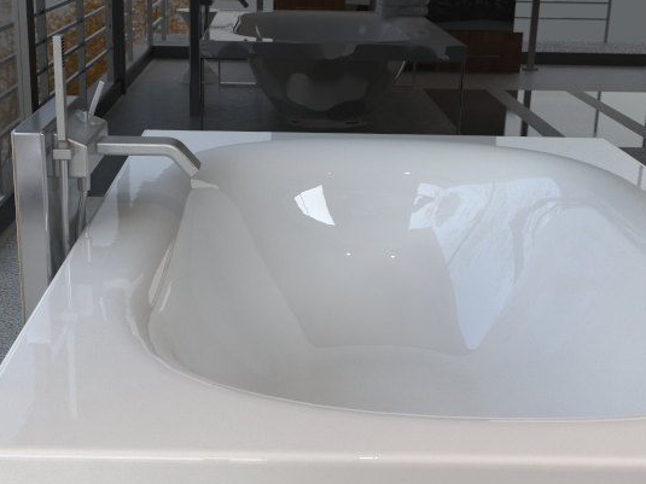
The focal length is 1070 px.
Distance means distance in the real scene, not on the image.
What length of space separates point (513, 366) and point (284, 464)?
1.42m

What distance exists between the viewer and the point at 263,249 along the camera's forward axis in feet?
9.22

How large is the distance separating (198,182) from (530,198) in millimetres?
871

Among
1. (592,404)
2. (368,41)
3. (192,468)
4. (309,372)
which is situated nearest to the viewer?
(192,468)

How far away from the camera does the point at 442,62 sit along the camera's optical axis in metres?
4.22

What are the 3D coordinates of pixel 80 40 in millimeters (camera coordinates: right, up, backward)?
(-940, 780, -4135)

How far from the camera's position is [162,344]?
1.60 m

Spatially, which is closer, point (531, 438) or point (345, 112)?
point (531, 438)

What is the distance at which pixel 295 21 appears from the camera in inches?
163

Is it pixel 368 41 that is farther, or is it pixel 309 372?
pixel 368 41

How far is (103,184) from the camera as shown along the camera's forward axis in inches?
169

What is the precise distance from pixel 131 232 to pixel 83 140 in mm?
197

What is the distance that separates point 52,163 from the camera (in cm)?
200

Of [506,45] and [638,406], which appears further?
[506,45]

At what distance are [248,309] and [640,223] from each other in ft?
3.06

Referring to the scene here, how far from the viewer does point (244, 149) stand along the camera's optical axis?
9.45ft

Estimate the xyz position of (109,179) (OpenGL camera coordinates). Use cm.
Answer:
(-86, 25, -430)

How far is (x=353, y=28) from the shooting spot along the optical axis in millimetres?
4172

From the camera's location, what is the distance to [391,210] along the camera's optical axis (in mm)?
2948

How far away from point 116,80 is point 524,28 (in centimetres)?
160

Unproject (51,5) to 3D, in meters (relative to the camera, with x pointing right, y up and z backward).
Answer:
(-1.04, 0.91, -4.09)

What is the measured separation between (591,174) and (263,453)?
5.59 feet

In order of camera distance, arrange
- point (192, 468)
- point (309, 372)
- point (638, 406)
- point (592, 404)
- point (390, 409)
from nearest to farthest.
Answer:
point (192, 468), point (638, 406), point (592, 404), point (390, 409), point (309, 372)
